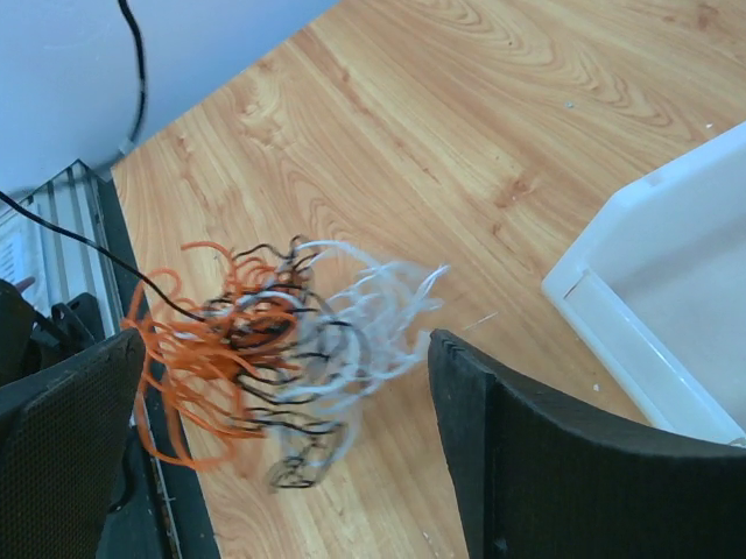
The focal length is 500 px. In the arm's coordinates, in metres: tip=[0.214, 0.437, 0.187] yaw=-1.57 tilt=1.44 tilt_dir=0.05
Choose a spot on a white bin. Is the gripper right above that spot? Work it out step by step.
White bin: at (673, 285)
Going straight down, the gripper lands at: (413, 462)
Gap right in the image ≈ 0.153 m
Gap up in the image ≈ 0.078 m
Image right, in the arm's axes = (cos(yaw), sin(yaw)) = (cos(-1.57), sin(-1.57)) = (0.001, -1.000)
Image up, in the arm's axes = (-sin(yaw), cos(yaw)) = (1.000, 0.001)
Move = gap right × image right + gap up × image up = 0.153 × (0.001, -1.000) + 0.078 × (1.000, 0.001) = (0.078, -0.153) m
New position = tip + move = (0.214, 0.437) + (0.078, -0.153) = (0.292, 0.284) m
Distance to move = √(0.078² + (-0.153)²) = 0.172 m
Lined up (within 0.02 m)? 0.172 ≥ 0.02, so no
